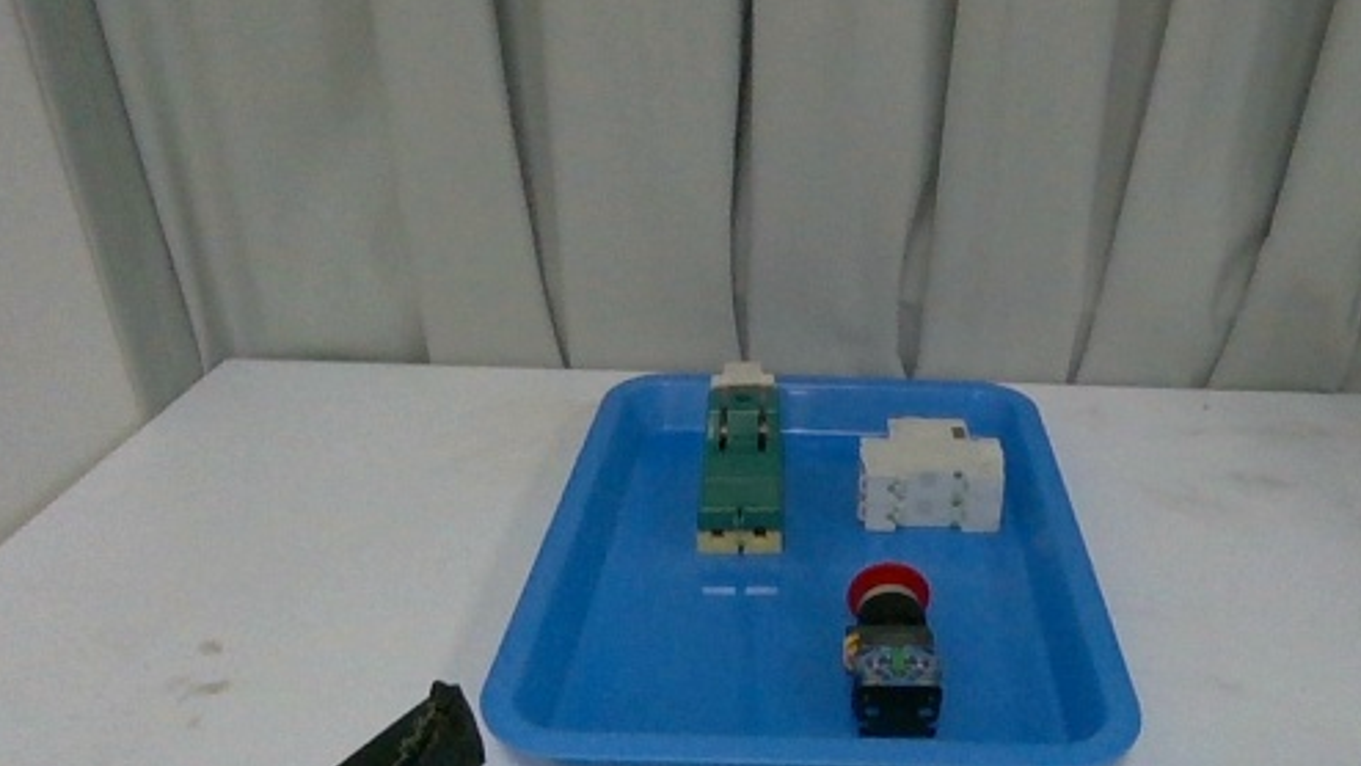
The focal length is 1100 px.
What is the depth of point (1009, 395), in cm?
67.0
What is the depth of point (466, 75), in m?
0.64
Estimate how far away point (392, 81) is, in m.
0.64
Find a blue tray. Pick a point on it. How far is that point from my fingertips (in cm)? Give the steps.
Where the fingertips would meet: pixel (902, 705), depth ~ 10.2 cm
Blue tray: pixel (651, 651), depth ~ 51.0 cm
Ahead = object depth - fingertip depth = 51.0 - 10.2 = 40.8 cm
Right of the fingertips ~ -8.0 cm
Down from the fingertips ~ 6.1 cm
Total distance = sqrt(ahead**2 + right**2 + down**2) = sqrt(40.8**2 + (-8.0)**2 + 6.1**2) = 42.0 cm
